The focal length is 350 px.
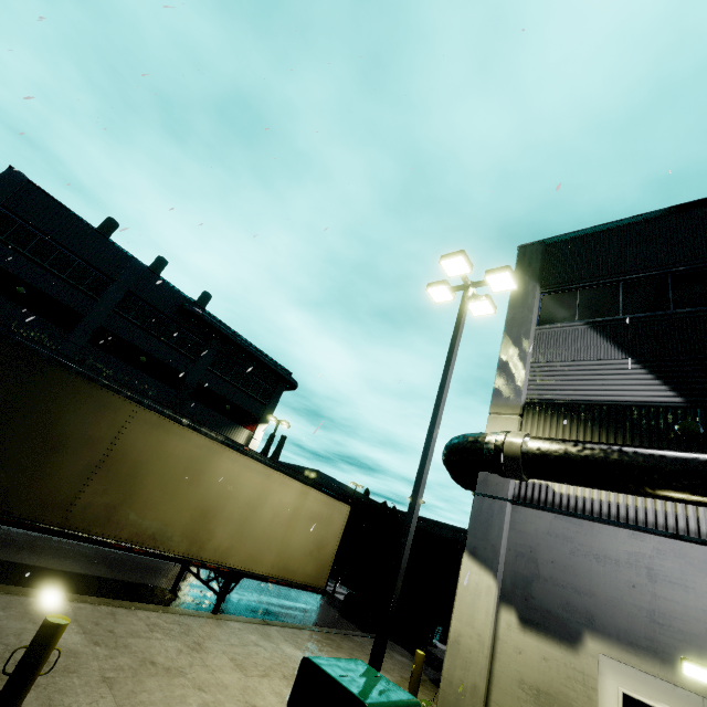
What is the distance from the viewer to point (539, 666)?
24.7 ft

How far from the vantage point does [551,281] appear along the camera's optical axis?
12820 mm

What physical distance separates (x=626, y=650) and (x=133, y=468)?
34.6 feet

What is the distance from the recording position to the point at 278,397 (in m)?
35.2

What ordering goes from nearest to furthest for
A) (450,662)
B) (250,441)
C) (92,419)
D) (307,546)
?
(92,419) → (450,662) → (307,546) → (250,441)

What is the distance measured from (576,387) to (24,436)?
12892 millimetres

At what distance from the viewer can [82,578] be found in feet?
28.0

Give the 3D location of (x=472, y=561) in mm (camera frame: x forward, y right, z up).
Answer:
(9180, 3084, -5407)

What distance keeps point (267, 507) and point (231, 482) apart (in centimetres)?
142

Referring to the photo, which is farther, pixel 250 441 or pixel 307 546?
pixel 250 441

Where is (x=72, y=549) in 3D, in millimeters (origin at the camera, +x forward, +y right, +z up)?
(10273, -8171, -5699)

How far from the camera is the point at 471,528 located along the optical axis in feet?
31.6

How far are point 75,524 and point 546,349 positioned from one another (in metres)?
12.9

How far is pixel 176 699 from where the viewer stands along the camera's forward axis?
16.2ft

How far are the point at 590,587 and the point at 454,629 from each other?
3.28 metres

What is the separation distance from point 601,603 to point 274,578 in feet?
25.5

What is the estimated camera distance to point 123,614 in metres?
6.82

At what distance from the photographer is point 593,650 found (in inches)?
283

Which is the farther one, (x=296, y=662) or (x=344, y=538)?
(x=344, y=538)

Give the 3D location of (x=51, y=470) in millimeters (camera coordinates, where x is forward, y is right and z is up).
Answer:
(6449, -5512, -2126)

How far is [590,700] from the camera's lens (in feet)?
22.4

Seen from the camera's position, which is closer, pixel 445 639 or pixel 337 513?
pixel 337 513

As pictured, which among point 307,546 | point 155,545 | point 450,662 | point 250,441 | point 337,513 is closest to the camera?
point 155,545
